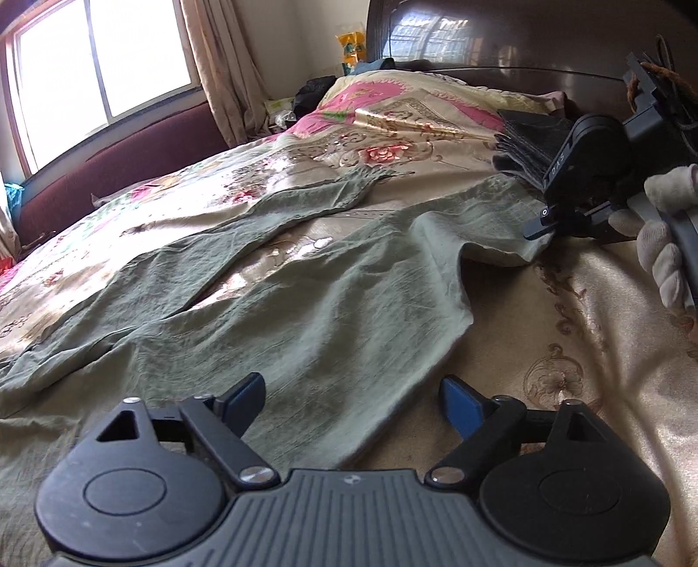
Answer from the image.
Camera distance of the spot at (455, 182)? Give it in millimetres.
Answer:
The spot at (455, 182) lies at roughly 358 mm from the camera.
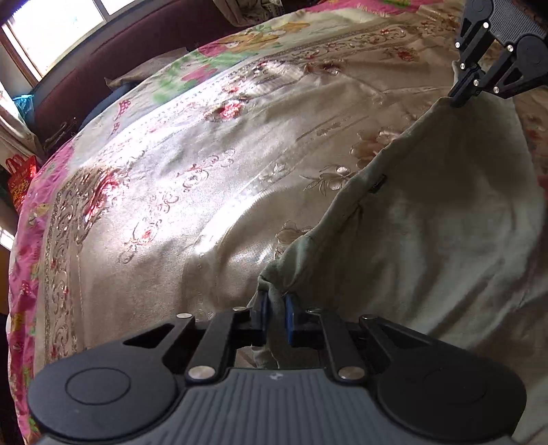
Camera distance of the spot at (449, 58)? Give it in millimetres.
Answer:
The spot at (449, 58) lies at roughly 357 mm from the camera.
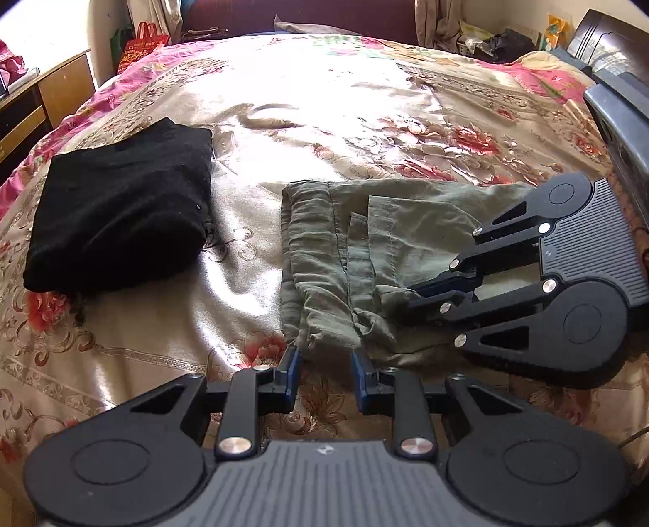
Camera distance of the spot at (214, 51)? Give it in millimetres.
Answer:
The spot at (214, 51) lies at roughly 812 mm from the camera.
